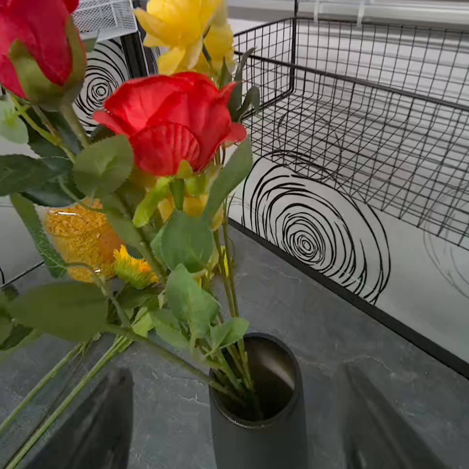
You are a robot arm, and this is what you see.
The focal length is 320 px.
- From the wrist camera's point of view, how high or low is the black vase at column 261, row 450 relative to the gripper's aim?
- Down by 0.178 metres.
- Distance from the jaw tips to the black vase at column 261, row 450 along the approach axis?
- 0.075 metres.
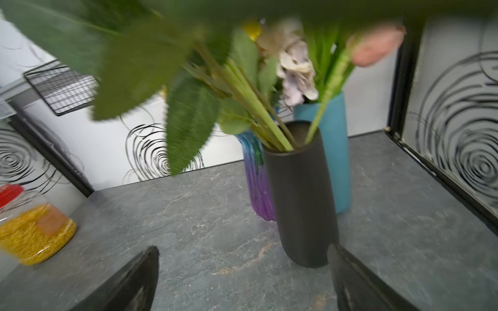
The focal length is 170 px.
- From the wrist camera's point of view, how high or low is the teal vase at column 332, row 125 relative to the gripper's aim?
- Up by 0.010 metres.
- Distance from the jaw tips to the black vase at column 298, row 174 along the approach axis?
- 0.107 metres.
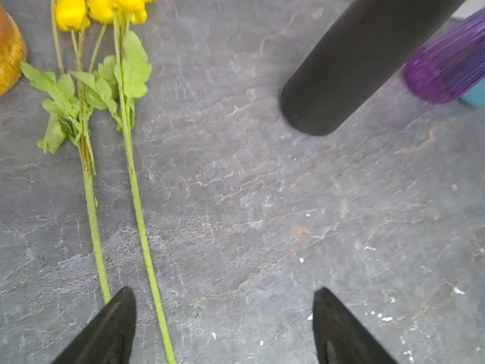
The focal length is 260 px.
- From the wrist camera's point of view, how high or low is the black vase at column 403, row 6 relative to the gripper's aim?
- Up by 0.088 metres.
- Distance from the jaw tips to the yellow poppy stem at column 55, row 34 along the approach axis?
- 0.281 metres.
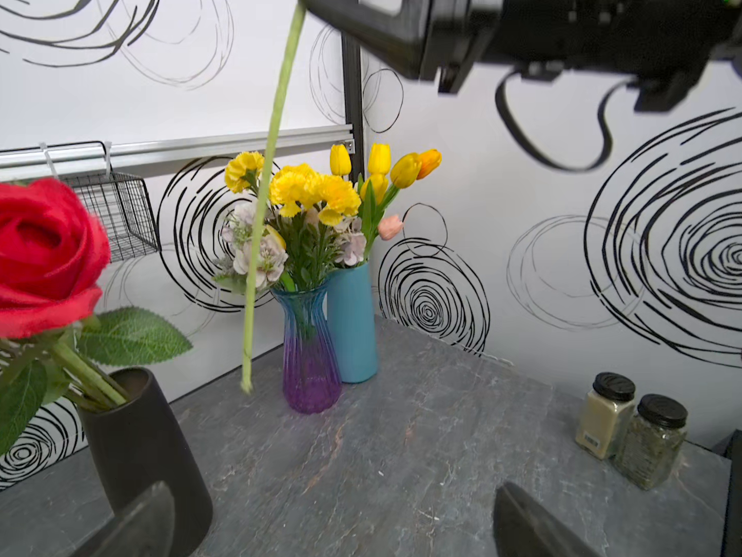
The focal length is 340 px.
- Distance from the jaw tips to the black vase at column 141, row 452 along the approach axis?
- 0.175 metres.
